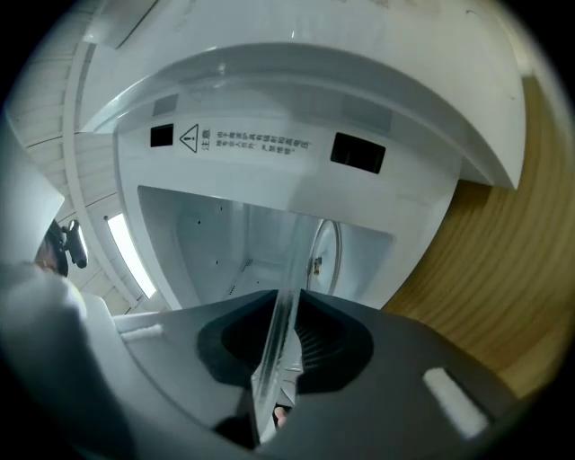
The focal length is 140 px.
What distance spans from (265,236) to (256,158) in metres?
0.312

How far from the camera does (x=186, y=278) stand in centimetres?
14.8

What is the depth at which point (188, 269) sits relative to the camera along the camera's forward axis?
0.497ft

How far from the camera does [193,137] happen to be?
1.97 inches

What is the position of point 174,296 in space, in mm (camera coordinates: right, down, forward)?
(-135, 85, 124)

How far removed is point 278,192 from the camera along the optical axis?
0.196ft

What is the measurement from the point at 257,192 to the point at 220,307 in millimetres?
70

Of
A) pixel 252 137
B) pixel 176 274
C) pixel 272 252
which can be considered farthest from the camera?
pixel 272 252

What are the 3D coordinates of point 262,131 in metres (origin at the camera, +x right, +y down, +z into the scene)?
(-0.010, -0.038, 0.048)

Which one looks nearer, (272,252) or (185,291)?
(185,291)

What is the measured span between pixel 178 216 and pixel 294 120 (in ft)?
0.483

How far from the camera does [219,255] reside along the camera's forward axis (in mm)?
249

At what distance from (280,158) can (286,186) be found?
0.012 metres

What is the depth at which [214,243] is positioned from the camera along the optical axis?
0.224m

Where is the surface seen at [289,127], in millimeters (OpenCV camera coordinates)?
(1, -39, 46)

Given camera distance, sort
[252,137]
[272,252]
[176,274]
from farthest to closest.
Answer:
[272,252] → [176,274] → [252,137]

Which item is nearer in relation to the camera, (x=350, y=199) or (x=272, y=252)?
(x=350, y=199)

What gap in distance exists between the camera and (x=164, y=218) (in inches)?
4.06

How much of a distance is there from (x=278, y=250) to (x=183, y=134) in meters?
0.344

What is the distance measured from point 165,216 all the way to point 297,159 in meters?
0.131

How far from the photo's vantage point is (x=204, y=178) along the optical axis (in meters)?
0.060

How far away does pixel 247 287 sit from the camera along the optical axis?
0.322 m
